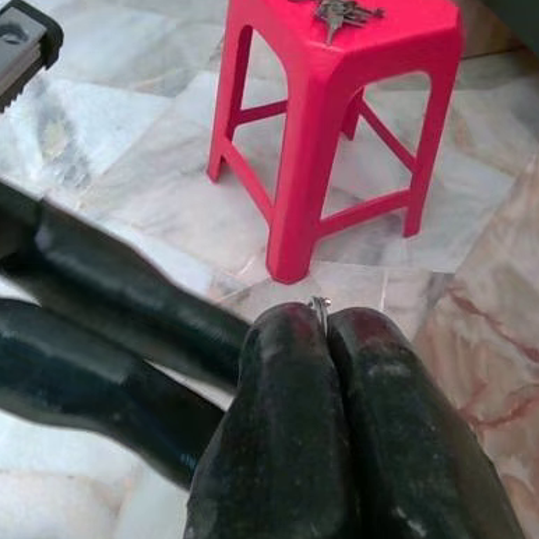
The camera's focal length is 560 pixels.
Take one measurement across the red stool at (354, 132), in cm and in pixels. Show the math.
True size ≈ 39.2 cm
Edges: (216, 115), (438, 143)
Apparent size = √((438 - 216)² + (143 - 115)²) = 224 px
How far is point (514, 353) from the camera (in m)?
0.532
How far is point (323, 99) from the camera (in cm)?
74.7
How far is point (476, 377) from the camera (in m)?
0.594
